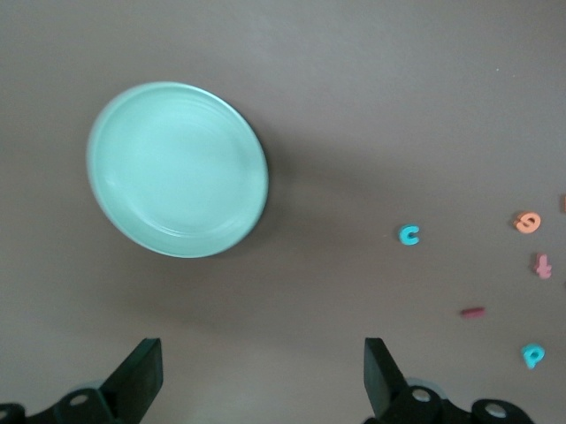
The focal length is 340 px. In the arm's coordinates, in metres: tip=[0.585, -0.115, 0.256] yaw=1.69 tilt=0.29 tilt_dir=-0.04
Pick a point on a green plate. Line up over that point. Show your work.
Green plate: at (178, 167)
Going straight down, the gripper lands at: (286, 187)
Error right in the image ≈ -0.124 m
Error up in the image ≈ 0.028 m
Image right, in the arm's axes = (cos(yaw), sin(yaw)) = (cos(1.69), sin(1.69)) = (-0.119, 0.993)
Image up, in the arm's axes = (-sin(yaw), cos(yaw)) = (-0.993, -0.119)
Move = error right * image right + error up * image up = -0.124 * (-0.119, 0.993) + 0.028 * (-0.993, -0.119) = (-0.013, -0.126) m
New position = tip + move = (0.585, -0.115) + (-0.013, -0.126) = (0.572, -0.241) m
Distance to move = sqrt((-0.013)^2 + (-0.126)^2) = 0.127 m
Lined up before moving (within 0.02 m)? 0.127 >= 0.02, so no
